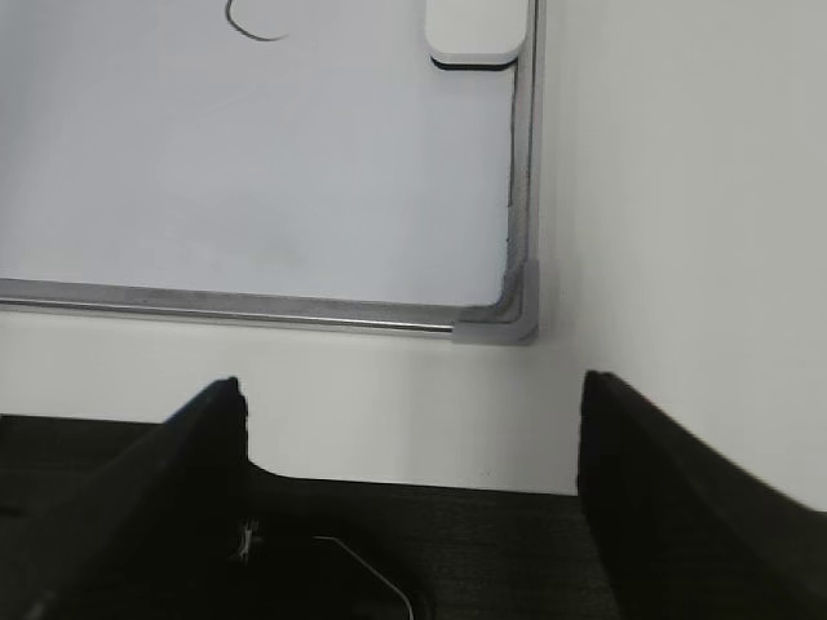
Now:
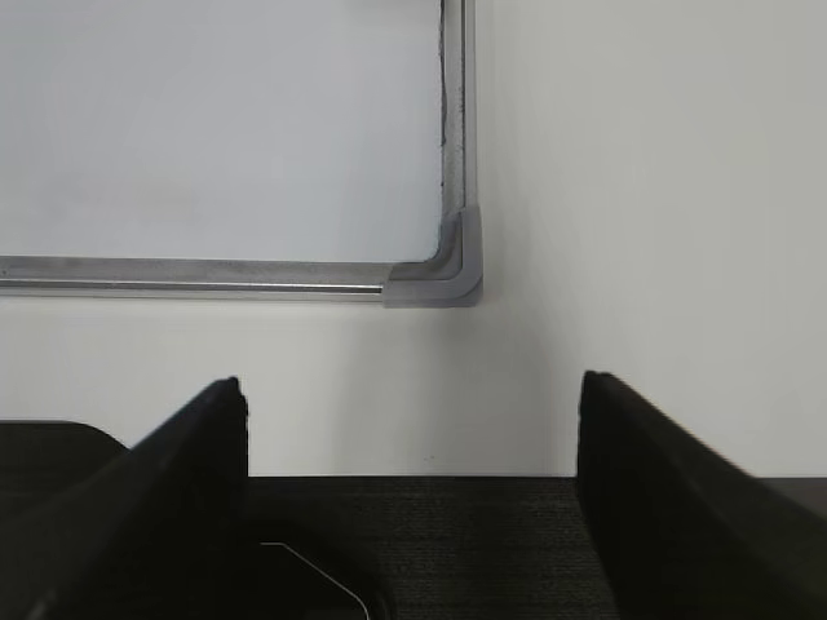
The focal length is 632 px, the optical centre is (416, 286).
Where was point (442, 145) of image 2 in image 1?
[509, 206]
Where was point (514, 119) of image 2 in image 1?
[572, 184]
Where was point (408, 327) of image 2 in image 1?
[473, 362]
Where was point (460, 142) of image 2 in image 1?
[524, 204]
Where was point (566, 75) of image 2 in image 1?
[619, 146]
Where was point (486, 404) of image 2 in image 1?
[538, 432]
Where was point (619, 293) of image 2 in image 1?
[658, 342]
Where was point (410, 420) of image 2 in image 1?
[472, 441]
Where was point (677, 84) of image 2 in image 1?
[719, 157]
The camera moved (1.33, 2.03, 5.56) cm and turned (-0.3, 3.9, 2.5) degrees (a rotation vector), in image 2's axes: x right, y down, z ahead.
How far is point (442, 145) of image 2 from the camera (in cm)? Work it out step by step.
In image 1: (509, 206)
Lens distortion: small
Corrected for the turn = (509, 206) rotated by (0.3, -3.9, -2.5) degrees = (462, 200)
Disparity in y = 200 - 145 = 55 px
Pixels from centre = 200 - 286 = -86 px
Depth = (focal length * move down - pixels from centre * move ahead) / disparity = (632 * 2.03 - (-86) * 5.56) / 55 = (1282.96 - (-478.16)) / 55 = 1761.12 / 55 = 32.0 cm
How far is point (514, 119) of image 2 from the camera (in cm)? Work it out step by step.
In image 1: (572, 184)
Lens distortion: small
Corrected for the turn = (572, 184) rotated by (0.3, -3.9, -2.5) degrees = (523, 176)
Disparity in y = 176 - 119 = 57 px
Pixels from centre = 176 - 286 = -110 px
Depth = (focal length * move down - pixels from centre * move ahead) / disparity = (632 * 2.03 - (-110) * 5.56) / 57 = (1282.96 - (-611.6)) / 57 = 1894.56 / 57 = 33.2 cm
